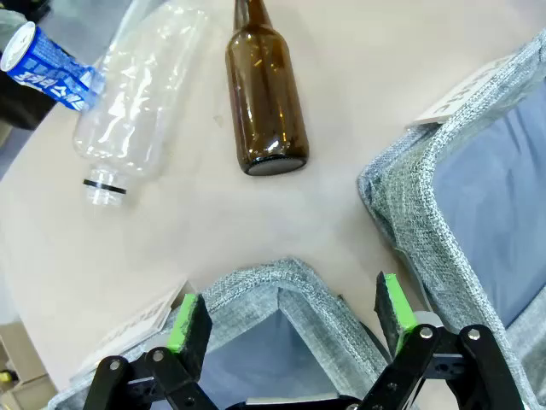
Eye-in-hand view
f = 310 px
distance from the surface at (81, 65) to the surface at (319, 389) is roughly 16 inches
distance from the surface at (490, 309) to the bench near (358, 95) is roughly 8 inches
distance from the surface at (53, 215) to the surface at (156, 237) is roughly 6 inches
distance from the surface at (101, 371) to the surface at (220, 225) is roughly 7 inches
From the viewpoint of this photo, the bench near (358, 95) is 10 inches away.
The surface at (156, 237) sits 11 inches from the camera.
